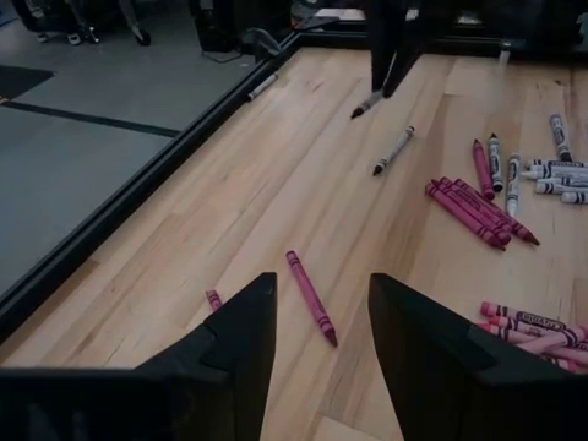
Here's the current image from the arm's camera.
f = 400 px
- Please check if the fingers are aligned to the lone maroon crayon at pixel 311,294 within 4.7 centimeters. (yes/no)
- No
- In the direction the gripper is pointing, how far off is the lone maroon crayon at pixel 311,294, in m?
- Looks like 0.167 meters.
